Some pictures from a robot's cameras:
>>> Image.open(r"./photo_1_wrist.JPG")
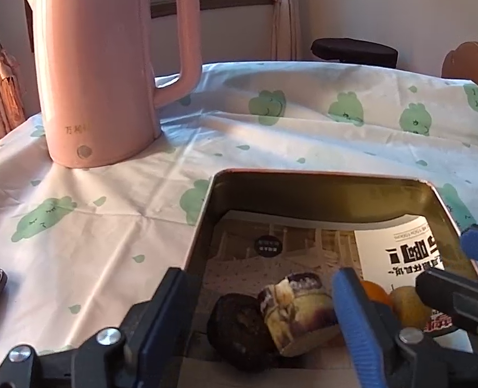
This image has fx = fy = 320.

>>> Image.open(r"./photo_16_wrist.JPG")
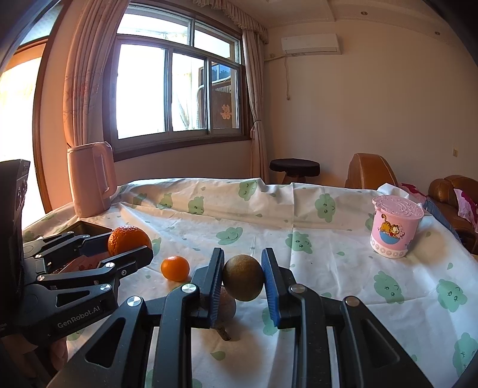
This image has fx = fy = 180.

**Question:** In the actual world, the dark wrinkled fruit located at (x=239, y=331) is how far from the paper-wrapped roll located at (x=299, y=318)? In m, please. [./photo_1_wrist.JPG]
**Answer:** around 0.028 metres

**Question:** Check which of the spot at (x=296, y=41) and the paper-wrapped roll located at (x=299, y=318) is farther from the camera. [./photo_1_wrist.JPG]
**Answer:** the spot at (x=296, y=41)

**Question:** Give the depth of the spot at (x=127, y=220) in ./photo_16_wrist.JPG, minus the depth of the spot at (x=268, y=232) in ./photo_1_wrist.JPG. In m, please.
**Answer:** 0.167 metres

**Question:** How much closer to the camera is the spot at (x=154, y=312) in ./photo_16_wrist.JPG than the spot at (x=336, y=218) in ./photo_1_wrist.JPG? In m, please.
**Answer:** 0.160 metres

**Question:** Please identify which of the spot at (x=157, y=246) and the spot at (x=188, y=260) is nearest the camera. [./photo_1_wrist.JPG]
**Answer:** the spot at (x=188, y=260)

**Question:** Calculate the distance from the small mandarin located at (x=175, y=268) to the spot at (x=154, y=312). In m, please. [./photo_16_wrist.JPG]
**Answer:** around 0.160 metres

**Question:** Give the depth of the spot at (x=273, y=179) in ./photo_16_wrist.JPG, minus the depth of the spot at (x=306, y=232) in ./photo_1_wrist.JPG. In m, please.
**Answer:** 2.316 metres

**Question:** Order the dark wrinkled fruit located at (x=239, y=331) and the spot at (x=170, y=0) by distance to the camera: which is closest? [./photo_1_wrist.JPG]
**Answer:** the dark wrinkled fruit located at (x=239, y=331)

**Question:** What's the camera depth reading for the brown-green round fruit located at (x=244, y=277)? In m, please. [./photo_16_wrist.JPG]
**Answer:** around 0.100 metres

